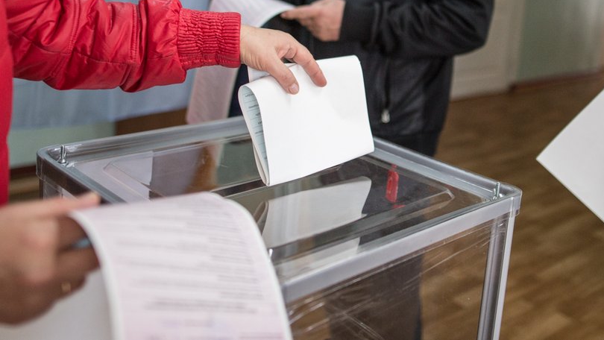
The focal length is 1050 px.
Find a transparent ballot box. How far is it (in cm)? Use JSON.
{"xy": [332, 226], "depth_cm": 146.5}
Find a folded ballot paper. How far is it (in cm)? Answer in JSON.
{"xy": [306, 120], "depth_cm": 160.4}
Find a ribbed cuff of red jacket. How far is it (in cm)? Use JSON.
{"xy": [209, 39], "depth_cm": 164.1}
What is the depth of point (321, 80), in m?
1.625
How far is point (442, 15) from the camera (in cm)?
209.3
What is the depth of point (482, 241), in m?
1.578
